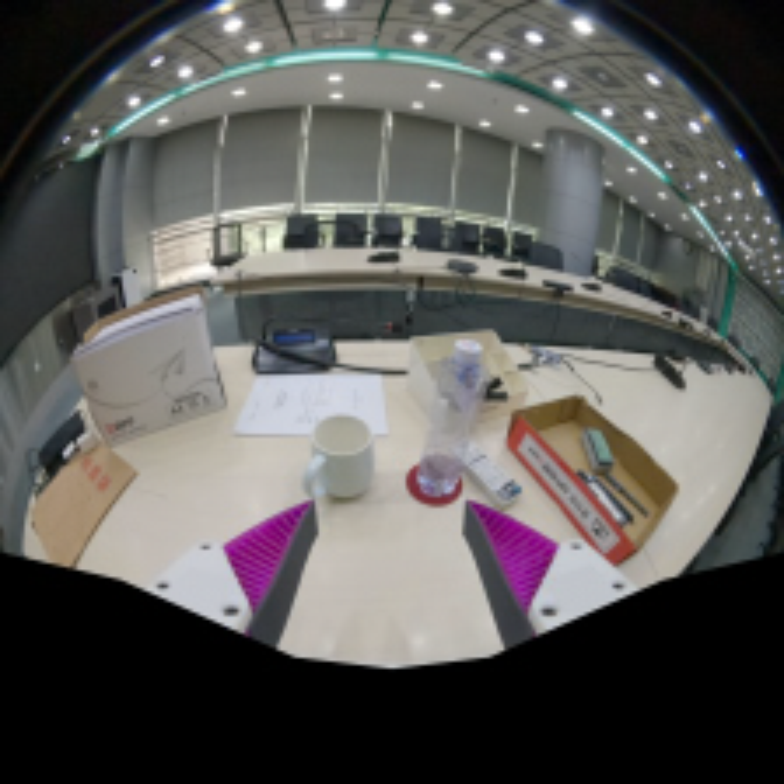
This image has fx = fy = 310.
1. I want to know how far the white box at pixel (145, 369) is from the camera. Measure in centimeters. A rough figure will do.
42cm
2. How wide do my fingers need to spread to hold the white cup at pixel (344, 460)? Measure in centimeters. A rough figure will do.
8cm
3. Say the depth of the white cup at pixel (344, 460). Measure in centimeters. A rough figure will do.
38cm
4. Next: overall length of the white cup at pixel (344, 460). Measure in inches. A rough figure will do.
4in
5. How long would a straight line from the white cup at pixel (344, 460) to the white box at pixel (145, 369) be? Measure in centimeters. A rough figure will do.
42cm
